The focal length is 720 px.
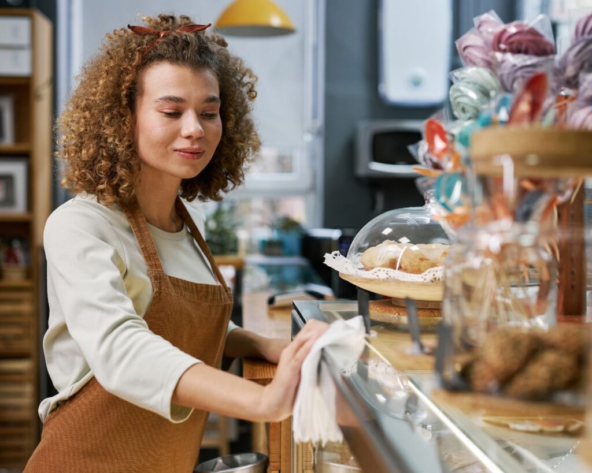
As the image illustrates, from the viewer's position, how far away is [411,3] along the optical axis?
169 inches

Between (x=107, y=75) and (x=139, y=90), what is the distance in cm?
8

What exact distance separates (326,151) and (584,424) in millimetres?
3911

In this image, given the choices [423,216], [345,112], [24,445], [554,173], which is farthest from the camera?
[345,112]

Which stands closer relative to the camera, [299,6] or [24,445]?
[24,445]

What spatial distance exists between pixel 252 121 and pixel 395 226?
2.33 feet

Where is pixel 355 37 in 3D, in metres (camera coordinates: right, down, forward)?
(0.36, -1.22, 4.42)

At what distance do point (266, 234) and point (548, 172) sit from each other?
4293 mm

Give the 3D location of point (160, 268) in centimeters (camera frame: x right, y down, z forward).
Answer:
(-25, 6, 133)

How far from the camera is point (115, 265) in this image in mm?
1120

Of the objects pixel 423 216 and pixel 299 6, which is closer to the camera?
pixel 423 216

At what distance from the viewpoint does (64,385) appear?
1.31m

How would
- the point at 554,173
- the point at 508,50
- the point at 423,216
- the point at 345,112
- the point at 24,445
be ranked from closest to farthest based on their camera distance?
the point at 554,173 → the point at 508,50 → the point at 423,216 → the point at 24,445 → the point at 345,112

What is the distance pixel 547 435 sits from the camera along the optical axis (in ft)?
2.16

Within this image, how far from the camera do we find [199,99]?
135 centimetres

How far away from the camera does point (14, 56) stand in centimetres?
379

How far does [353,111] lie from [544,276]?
3868 mm

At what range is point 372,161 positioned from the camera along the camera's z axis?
13.6ft

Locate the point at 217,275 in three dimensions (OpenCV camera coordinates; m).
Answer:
(-0.17, 0.08, 1.57)

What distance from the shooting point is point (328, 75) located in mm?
4438

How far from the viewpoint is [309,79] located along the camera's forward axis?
472 centimetres

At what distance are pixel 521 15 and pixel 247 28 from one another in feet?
5.94

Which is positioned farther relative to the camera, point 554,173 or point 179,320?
point 179,320
